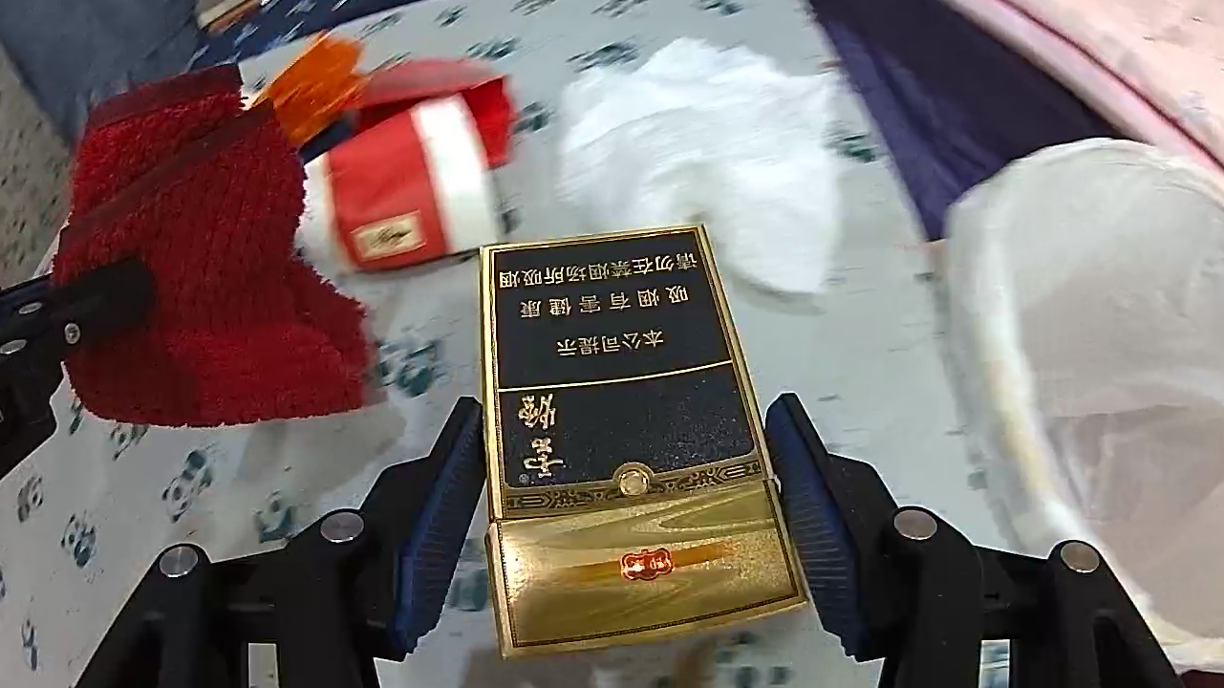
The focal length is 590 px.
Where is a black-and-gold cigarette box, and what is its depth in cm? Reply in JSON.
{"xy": [633, 504], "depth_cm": 10.1}
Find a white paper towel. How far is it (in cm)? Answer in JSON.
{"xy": [770, 171], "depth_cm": 22.2}
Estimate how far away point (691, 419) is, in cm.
11.2
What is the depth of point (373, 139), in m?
0.248
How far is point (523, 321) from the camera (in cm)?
12.6
